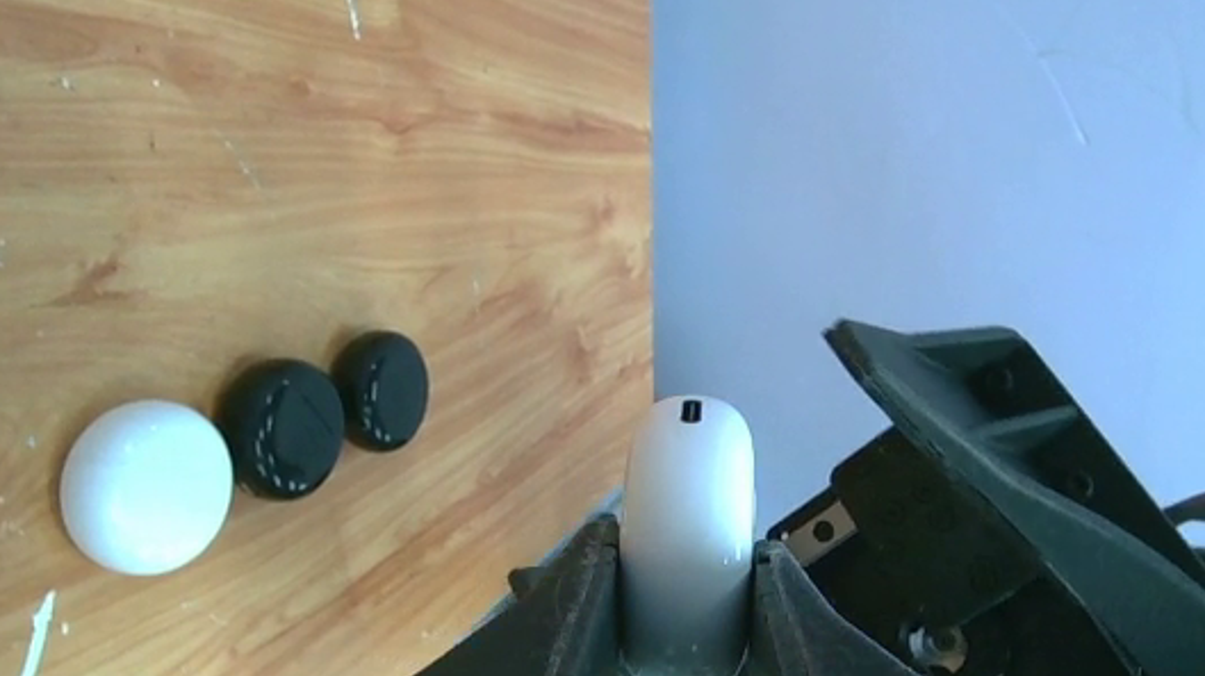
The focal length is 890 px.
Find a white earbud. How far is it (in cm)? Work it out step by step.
Location: (689, 465)
Endpoints: (620, 547), (752, 547)
Size in pixels = 752 - 620 = 132 px
True size ≈ 1.9 cm
Distance from the camera = focal length * true size / size in pixels = 890 * 1.9 / 132 = 12.8 cm
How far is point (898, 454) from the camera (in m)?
0.225
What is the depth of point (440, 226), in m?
0.410
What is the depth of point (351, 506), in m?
0.362
